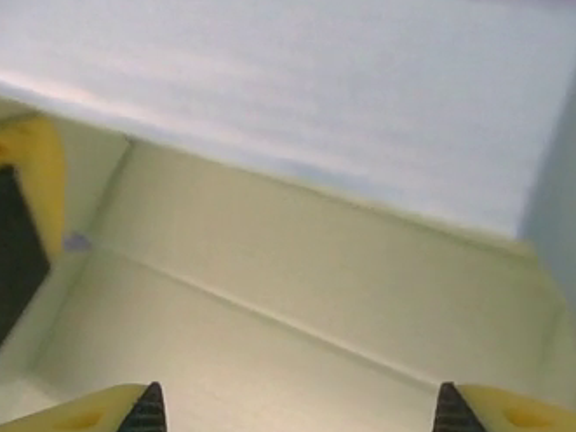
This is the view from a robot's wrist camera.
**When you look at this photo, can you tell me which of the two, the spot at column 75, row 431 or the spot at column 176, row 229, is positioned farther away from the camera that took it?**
spot at column 176, row 229

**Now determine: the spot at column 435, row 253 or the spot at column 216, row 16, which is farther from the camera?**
spot at column 435, row 253

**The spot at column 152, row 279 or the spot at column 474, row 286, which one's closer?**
spot at column 474, row 286

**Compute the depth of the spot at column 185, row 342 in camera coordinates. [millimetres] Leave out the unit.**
203

